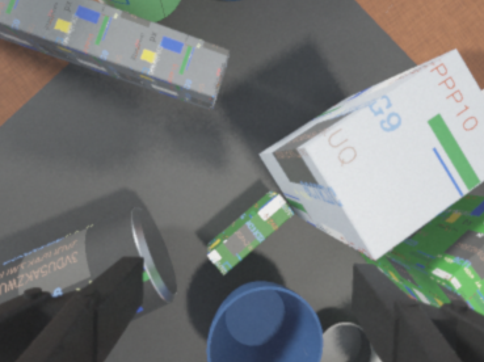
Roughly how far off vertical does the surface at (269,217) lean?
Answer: around 89°
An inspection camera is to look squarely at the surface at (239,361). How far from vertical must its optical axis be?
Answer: around 73°
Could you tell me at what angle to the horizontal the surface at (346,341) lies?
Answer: around 0°
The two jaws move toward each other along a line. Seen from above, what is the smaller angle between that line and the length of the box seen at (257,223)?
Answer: around 41°
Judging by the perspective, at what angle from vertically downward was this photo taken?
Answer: around 7°
